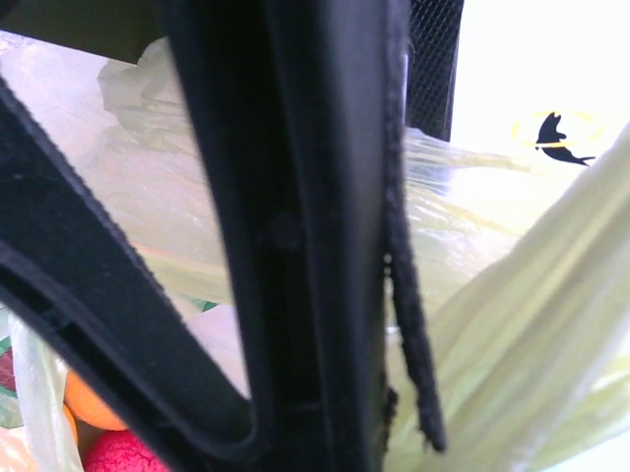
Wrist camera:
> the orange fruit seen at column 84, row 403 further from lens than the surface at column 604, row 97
no
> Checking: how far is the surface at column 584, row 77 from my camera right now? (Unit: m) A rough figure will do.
roughly 0.49 m
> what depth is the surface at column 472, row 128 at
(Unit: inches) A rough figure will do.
roughly 23 in
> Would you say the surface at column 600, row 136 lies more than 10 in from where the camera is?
yes
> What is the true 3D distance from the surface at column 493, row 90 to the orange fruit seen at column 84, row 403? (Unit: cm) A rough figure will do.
roughly 62 cm
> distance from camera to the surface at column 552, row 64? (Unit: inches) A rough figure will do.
roughly 20 in
